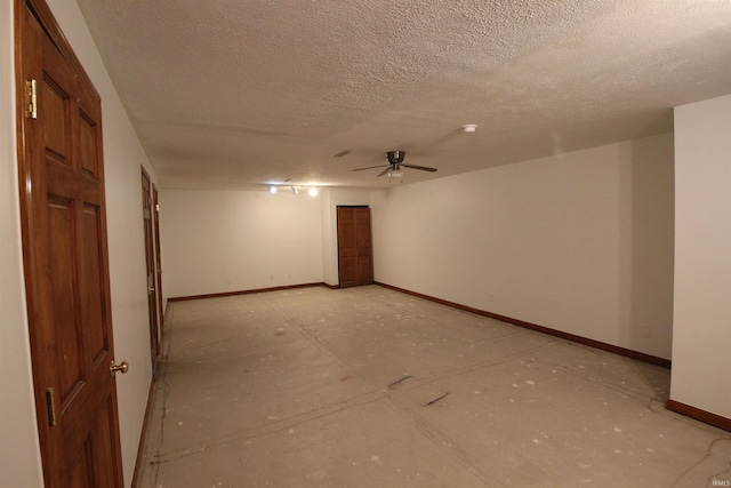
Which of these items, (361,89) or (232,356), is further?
(232,356)

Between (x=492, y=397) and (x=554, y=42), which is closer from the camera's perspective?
(x=554, y=42)

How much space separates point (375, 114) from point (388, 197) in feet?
16.9

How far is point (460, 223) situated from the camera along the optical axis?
5773 mm

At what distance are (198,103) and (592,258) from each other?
13.9ft

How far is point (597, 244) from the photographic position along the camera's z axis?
3932mm

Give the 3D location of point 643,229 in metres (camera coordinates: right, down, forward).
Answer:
(2.85, -0.15, 3.55)

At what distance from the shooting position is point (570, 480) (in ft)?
6.48

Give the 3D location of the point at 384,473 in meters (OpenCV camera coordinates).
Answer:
(0.11, 1.37, 2.07)

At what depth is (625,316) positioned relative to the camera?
372 centimetres

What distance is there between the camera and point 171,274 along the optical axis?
682cm

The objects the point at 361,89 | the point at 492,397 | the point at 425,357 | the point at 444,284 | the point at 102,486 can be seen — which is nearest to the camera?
the point at 102,486

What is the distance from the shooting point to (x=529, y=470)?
2.07 metres

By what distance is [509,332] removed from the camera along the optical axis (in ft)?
15.1

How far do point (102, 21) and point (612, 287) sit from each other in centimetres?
470

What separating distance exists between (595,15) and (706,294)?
2262 mm

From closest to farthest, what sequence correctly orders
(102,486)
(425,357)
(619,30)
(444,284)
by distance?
1. (102,486)
2. (619,30)
3. (425,357)
4. (444,284)

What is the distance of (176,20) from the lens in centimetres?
137

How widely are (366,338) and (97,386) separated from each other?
3.46 m

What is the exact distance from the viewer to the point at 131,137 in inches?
102

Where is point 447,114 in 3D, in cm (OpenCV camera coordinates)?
(61, -97, 260)

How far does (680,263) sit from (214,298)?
7.13m

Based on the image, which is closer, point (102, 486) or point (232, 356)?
point (102, 486)
